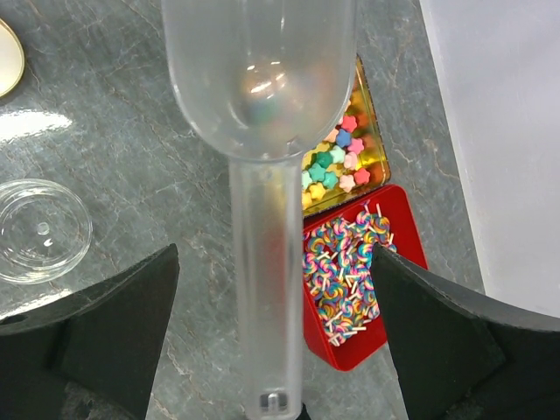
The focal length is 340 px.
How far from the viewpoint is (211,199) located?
388mm

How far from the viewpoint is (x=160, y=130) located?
0.363 m

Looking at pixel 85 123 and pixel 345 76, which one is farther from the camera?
pixel 85 123

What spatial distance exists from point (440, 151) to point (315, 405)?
1.419 ft

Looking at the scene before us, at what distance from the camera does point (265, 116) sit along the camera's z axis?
0.400 feet

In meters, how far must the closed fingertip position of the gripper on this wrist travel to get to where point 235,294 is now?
0.270

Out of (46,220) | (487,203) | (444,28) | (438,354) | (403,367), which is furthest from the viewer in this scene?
(487,203)

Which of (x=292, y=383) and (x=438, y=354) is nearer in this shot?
(x=438, y=354)

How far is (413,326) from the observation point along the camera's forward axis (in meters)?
0.105

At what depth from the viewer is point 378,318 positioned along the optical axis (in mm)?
483

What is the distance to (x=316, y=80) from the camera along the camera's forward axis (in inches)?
4.67

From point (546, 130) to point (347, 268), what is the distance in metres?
0.335

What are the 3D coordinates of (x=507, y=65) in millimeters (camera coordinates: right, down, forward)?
(324, -207, 479)

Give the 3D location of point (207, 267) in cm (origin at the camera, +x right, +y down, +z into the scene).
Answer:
(-8.0, 6.4, 38.8)

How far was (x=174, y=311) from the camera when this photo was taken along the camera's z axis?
0.371 meters

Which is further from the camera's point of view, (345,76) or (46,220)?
(46,220)

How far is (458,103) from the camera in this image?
1.825ft

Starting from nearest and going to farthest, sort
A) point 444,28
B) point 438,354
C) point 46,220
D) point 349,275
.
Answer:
point 438,354, point 46,220, point 349,275, point 444,28

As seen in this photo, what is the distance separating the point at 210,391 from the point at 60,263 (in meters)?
0.215

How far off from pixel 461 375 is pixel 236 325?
353 mm

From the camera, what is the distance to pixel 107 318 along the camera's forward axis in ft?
0.289

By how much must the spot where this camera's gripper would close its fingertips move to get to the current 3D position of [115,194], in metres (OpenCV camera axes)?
(-0.163, -0.037, 0.194)

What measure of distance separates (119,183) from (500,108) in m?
0.535

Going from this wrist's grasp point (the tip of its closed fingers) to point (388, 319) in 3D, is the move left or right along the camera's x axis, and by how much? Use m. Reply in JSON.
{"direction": "right", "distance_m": 0.043}

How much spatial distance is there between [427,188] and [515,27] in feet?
0.800

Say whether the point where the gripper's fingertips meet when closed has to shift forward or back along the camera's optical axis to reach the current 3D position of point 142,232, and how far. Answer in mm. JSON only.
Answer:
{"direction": "forward", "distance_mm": 206}

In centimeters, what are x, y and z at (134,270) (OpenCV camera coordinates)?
(-4.9, 2.0, 11.5)
